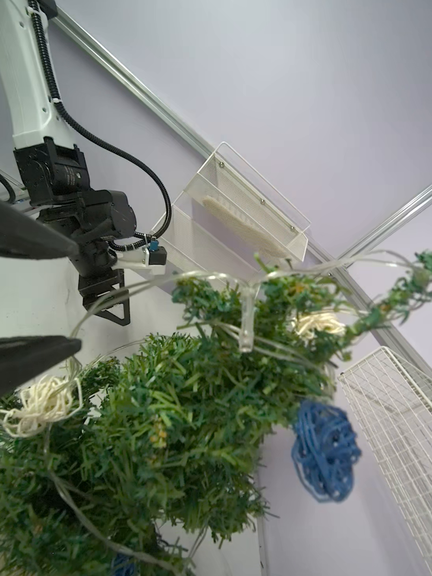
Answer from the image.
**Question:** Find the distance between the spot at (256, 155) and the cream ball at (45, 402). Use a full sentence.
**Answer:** Measured in 3D, the distance from the spot at (256, 155) to the cream ball at (45, 402) is 71.2cm.

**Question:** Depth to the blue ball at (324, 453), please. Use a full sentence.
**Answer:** From the viewpoint of this photo, the blue ball at (324, 453) is 9.2cm away.

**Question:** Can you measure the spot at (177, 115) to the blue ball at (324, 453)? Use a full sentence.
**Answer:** The distance of the spot at (177, 115) from the blue ball at (324, 453) is about 74.8cm.

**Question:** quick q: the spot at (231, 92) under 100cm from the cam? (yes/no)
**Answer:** yes

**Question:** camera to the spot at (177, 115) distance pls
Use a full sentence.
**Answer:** By my estimate, the spot at (177, 115) is 65.6cm from the camera.

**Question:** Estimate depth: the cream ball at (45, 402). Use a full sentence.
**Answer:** Looking through the camera, the cream ball at (45, 402) is about 16.4cm away.

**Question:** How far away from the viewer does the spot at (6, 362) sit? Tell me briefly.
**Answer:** The spot at (6, 362) appears at a camera distance of 6.3cm.

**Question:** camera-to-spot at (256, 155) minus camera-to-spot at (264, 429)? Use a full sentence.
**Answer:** With the spot at (264, 429) set to zero depth, the spot at (256, 155) sits at 58.1cm.

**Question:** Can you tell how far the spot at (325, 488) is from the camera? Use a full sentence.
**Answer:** In this image, the depth of the spot at (325, 488) is roughly 9.0cm.

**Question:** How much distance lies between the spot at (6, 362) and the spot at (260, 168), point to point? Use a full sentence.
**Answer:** The 3D distance between the spot at (6, 362) and the spot at (260, 168) comes to 75.4cm.

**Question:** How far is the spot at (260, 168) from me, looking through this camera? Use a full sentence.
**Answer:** The camera's distance to the spot at (260, 168) comes out to 71.8cm.

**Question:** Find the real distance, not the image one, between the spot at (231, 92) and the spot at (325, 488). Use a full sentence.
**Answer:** Going straight from the spot at (231, 92) to the spot at (325, 488) covers 76.7cm.

